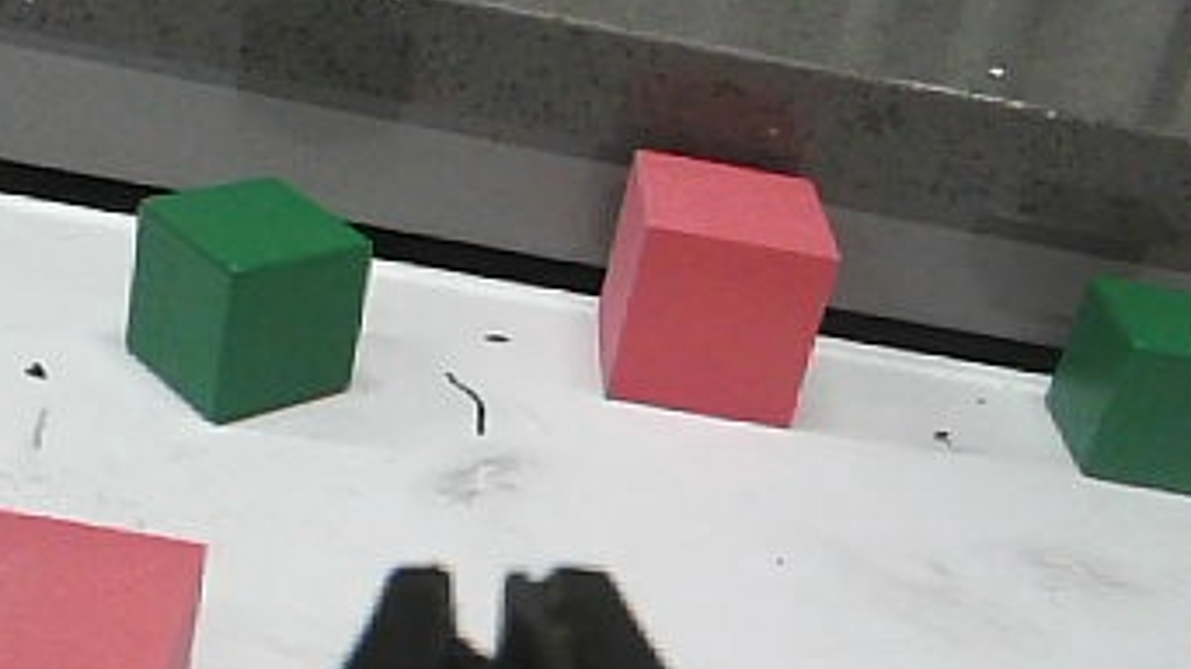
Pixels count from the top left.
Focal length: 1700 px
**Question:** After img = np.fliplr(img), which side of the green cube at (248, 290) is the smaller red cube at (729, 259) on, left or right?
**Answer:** left

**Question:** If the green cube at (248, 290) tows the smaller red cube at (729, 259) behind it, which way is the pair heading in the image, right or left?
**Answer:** left

